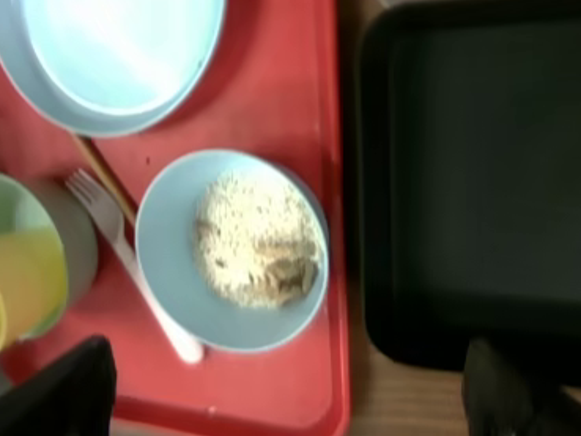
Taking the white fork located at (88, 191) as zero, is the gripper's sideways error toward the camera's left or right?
right
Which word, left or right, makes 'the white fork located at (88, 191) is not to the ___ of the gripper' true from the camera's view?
right
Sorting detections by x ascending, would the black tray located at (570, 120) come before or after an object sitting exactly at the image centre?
after
